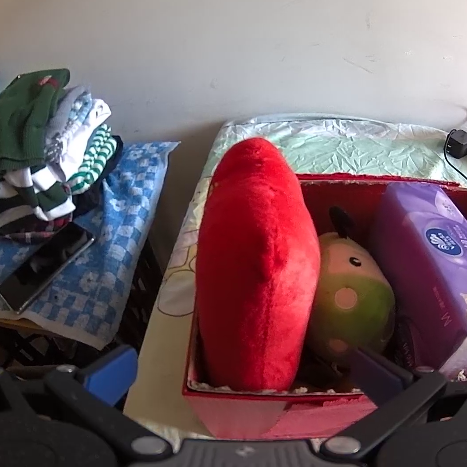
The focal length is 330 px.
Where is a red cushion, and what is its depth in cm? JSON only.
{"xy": [258, 245], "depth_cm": 13.6}
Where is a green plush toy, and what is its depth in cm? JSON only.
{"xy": [354, 301], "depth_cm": 19.4}
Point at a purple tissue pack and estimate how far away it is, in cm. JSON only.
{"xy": [445, 279], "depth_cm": 16.4}
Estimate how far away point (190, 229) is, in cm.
40.8
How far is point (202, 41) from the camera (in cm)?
48.1
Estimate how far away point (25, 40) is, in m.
0.443
